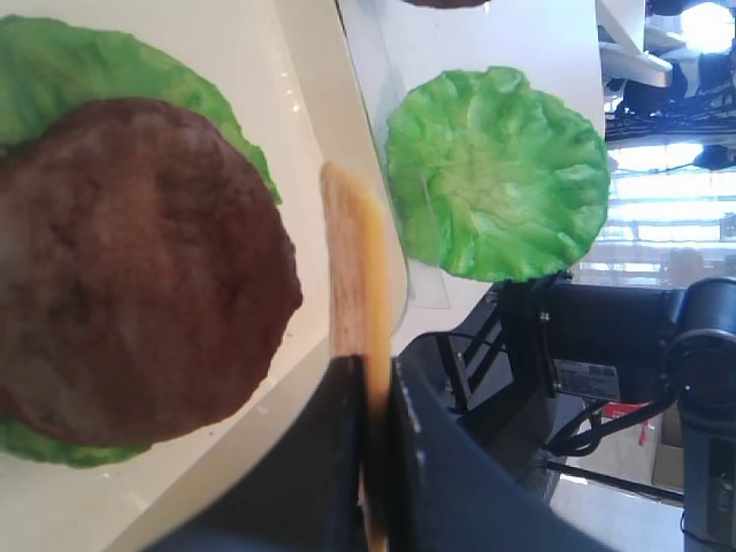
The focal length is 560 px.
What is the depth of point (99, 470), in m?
0.181
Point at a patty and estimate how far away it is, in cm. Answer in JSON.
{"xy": [128, 263], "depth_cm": 14.2}
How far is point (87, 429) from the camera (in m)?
0.138
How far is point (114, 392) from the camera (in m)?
0.140
